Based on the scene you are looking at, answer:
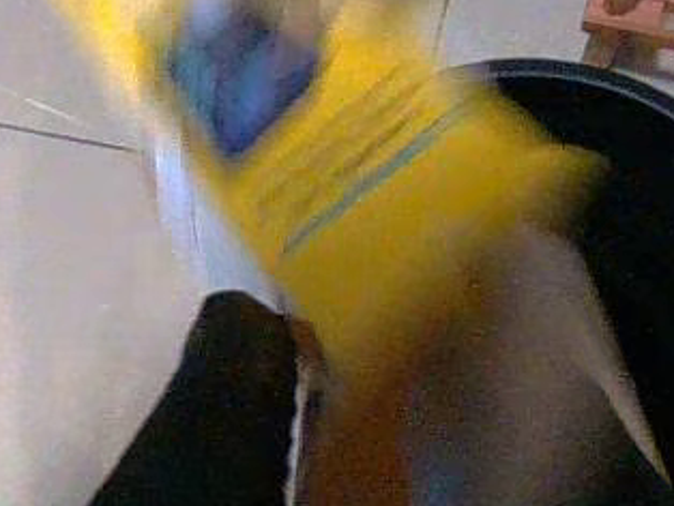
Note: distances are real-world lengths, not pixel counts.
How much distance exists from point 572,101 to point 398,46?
0.357 meters

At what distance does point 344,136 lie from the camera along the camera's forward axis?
0.102 m

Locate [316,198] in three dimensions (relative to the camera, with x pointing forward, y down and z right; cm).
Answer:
(10.0, -0.6, -0.3)

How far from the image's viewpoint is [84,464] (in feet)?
2.155

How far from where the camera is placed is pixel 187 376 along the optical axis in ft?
0.263

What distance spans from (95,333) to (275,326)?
2.061 feet

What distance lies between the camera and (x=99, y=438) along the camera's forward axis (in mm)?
661

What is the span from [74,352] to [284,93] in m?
0.620

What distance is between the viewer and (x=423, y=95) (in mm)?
100

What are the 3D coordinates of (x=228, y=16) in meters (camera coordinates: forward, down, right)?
(0.115, -0.032, -0.015)

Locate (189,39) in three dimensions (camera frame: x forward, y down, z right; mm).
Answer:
(116, -29, -20)

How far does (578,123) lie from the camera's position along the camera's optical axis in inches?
17.88

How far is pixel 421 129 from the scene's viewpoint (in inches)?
3.87

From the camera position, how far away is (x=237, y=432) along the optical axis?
0.232 feet

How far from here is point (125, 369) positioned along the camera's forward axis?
67.4 centimetres
